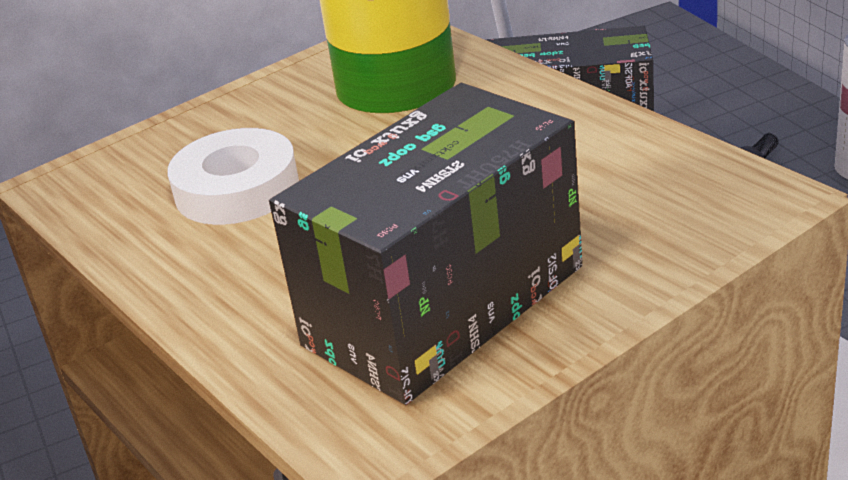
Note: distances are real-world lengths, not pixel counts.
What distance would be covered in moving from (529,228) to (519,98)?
0.677 ft

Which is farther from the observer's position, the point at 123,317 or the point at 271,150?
the point at 271,150

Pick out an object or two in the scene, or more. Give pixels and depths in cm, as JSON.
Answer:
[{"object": "box", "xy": [430, 237], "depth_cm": 52.2}]

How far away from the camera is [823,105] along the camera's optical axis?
1.248m

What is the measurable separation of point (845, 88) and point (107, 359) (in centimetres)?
66.0

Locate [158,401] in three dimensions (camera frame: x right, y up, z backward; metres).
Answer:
(-0.161, -0.098, -0.774)

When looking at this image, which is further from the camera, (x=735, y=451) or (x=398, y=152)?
(x=735, y=451)

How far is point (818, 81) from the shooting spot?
4.633ft

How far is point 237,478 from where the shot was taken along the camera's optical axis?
712mm

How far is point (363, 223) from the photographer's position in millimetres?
520

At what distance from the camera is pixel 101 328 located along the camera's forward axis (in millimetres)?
822

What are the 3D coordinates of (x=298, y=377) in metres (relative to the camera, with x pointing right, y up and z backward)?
(-0.056, -0.062, -0.573)

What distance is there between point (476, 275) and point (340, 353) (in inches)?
2.78

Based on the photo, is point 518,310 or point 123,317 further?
point 123,317

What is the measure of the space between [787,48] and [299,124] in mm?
846

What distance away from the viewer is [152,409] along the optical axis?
769mm

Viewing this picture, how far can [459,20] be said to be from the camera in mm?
1368

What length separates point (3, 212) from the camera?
746mm
